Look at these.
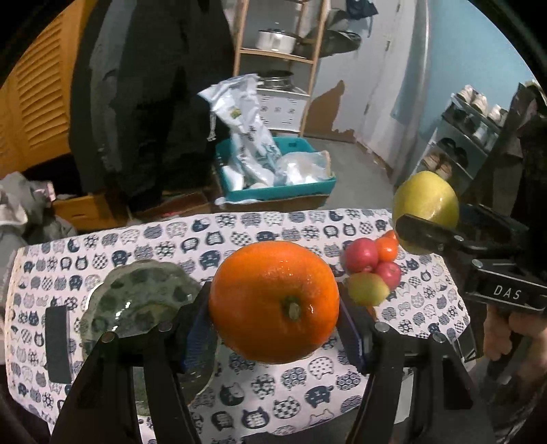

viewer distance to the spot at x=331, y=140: 1746 mm.
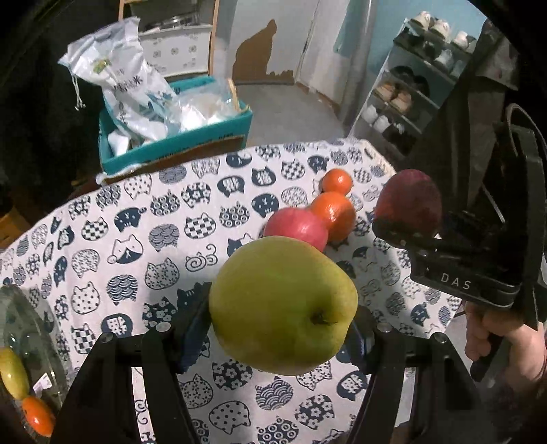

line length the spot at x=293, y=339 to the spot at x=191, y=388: 174 mm.
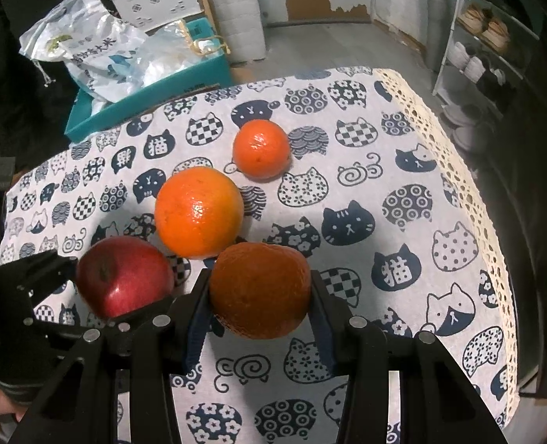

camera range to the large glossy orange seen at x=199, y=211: 145 mm.
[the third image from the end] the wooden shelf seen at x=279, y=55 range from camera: 548 mm.
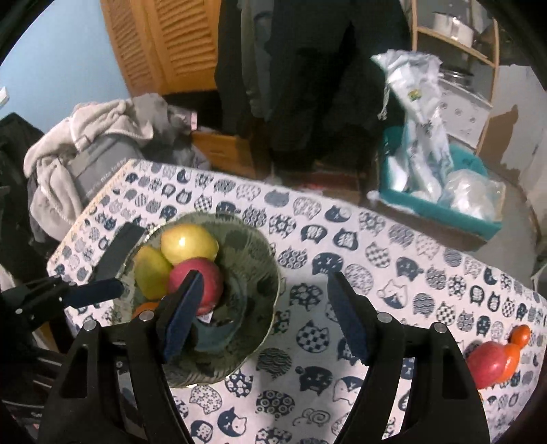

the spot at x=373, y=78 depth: 326 mm.
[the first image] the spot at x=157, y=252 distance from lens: 353 mm.
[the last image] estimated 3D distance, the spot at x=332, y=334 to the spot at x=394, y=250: 146 mm.
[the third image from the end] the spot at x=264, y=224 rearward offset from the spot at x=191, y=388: 127 mm.
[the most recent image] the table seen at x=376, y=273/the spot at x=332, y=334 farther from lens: The table seen at x=376, y=273.
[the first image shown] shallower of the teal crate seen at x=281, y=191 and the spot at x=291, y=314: The spot at x=291, y=314.
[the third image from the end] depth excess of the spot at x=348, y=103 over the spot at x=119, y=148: 811 mm.
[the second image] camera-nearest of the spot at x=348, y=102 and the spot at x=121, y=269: The spot at x=121, y=269.
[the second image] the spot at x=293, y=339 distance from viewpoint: 67 mm.
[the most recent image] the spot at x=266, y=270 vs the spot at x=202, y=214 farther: The spot at x=202, y=214.
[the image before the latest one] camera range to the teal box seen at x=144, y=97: 332 mm.
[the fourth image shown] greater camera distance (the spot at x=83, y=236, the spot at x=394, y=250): The spot at x=83, y=236.
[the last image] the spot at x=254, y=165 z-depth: 820 mm.
